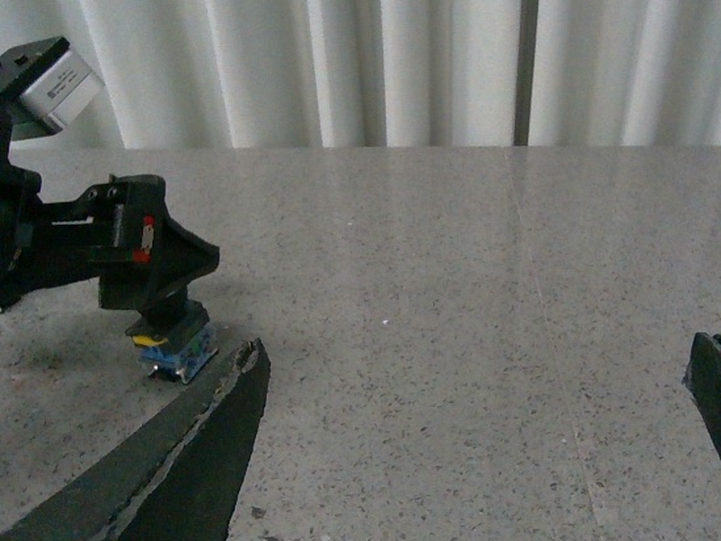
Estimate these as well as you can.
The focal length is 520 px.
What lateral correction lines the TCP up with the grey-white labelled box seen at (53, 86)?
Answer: Close to 17.6 centimeters to the left.
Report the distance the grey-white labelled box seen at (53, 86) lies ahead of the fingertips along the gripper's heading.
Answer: It's 16.2 centimeters.
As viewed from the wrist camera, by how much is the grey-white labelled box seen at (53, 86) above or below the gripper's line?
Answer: 1.1 centimeters up.
